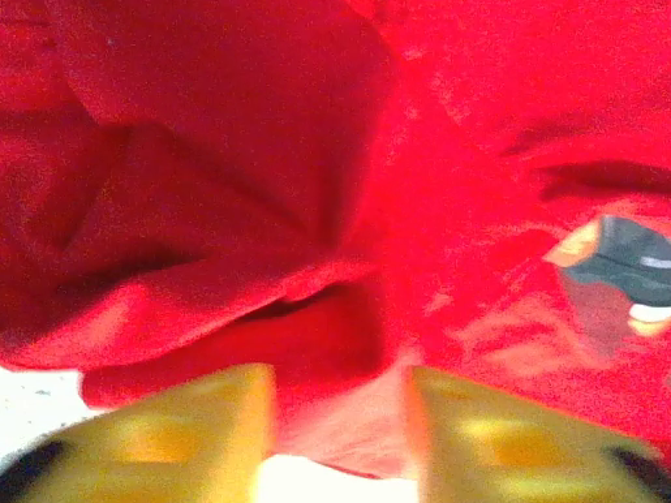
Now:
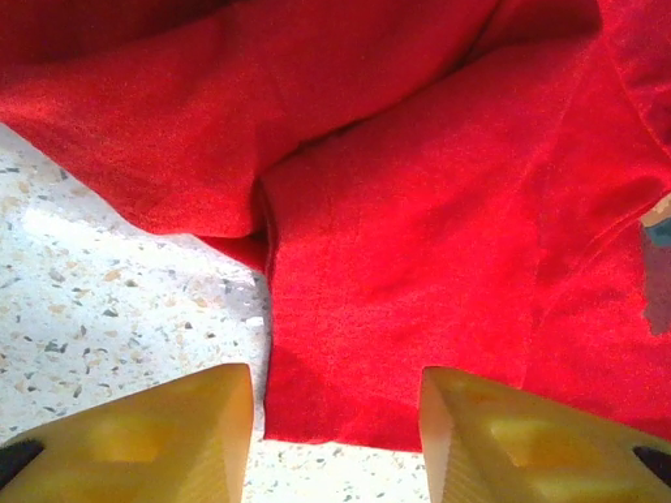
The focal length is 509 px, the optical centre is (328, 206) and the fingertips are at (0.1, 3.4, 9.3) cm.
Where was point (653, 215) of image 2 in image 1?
[566, 257]
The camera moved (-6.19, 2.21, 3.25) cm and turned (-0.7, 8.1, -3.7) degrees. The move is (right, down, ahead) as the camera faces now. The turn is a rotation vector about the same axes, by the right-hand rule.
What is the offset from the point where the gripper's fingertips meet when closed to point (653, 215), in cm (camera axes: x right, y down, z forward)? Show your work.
In image 1: (566, 257)
Lens distortion: small
With the camera's turn undone = (566, 257) rotated by (0.7, -8.1, 3.7) degrees = (480, 260)
Shift in x = 480 - 653 = -173 px
Pixels from centre = 480 - 328 = 152 px
Depth = (focal length · move right - pixels from centre · move ahead) / shift = (509 · (-6.19) - 152 · 3.25) / (-173) = (-3150.71 - 494) / (-173) = -3644.71 / (-173) = 21.1 cm
Right of the camera ≈ 13.7 cm
Down from the camera ≈ 0.4 cm
From the fingertips = (right, down, depth) - fingertips = (13.7, 0.4, 21.1) - (0.1, 3.4, 9.3) = (13.6, -3.0, 11.8) cm
If I closed now, would that point be between the fingertips? no
